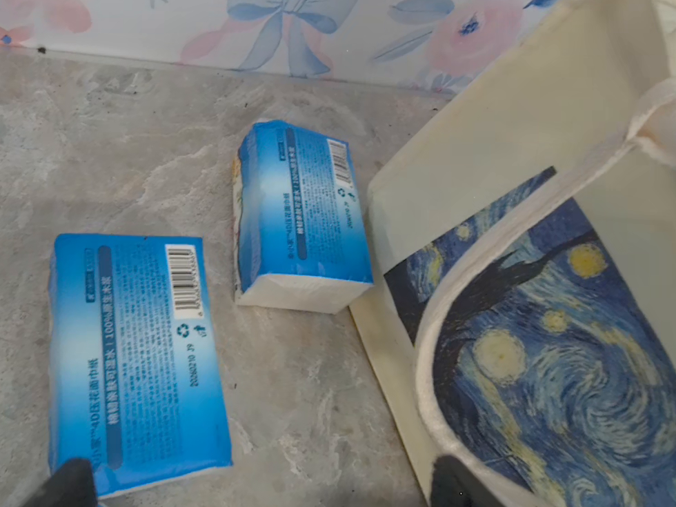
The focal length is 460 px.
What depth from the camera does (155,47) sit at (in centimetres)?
42.7

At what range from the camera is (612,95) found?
0.773 ft

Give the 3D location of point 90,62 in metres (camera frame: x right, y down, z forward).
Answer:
(-0.224, -0.161, 0.377)

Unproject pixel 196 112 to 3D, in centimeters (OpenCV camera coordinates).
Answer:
(-13.6, -12.6, 41.7)

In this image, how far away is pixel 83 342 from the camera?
22.9 cm

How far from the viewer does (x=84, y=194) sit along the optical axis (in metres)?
0.330

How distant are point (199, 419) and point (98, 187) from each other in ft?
0.640

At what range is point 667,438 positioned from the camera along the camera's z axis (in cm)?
26.6

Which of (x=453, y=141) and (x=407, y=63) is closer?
(x=453, y=141)

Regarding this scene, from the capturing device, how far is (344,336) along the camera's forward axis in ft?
1.320

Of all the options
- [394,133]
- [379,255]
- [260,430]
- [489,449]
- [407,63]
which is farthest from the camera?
[407,63]

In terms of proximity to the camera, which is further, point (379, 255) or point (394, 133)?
point (394, 133)

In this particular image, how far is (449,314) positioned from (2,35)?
0.420 metres

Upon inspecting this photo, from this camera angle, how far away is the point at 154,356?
9.66 inches

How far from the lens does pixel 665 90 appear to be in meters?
0.195

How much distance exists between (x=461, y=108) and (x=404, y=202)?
0.251 feet

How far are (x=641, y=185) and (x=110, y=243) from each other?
27.4 cm

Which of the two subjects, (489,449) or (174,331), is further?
(489,449)

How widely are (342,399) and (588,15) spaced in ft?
0.926

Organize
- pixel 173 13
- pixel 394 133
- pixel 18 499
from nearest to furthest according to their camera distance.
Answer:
pixel 18 499 < pixel 173 13 < pixel 394 133

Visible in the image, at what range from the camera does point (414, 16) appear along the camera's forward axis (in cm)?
53.6

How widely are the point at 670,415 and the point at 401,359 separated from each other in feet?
0.519

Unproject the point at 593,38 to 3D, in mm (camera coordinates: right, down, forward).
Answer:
(120, -98, 238)
